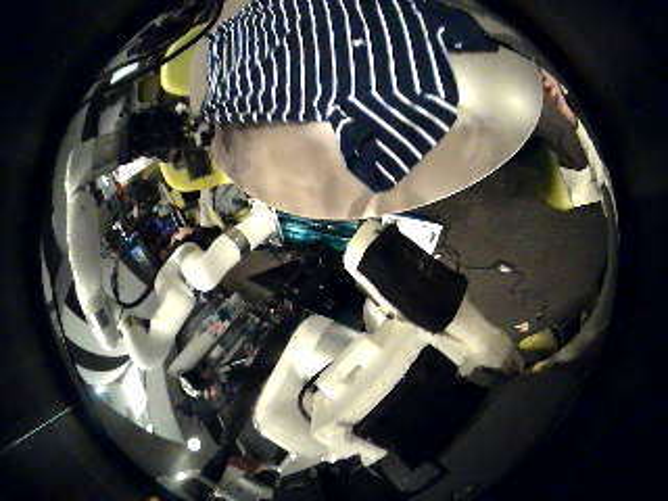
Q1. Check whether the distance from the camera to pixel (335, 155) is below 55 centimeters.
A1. yes

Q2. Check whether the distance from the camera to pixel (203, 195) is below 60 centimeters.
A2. no

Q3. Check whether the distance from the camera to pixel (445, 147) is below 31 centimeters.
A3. yes

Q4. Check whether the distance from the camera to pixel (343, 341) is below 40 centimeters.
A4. yes

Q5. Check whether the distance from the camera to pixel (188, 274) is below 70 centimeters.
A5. yes

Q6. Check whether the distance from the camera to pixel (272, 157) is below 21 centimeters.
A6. no

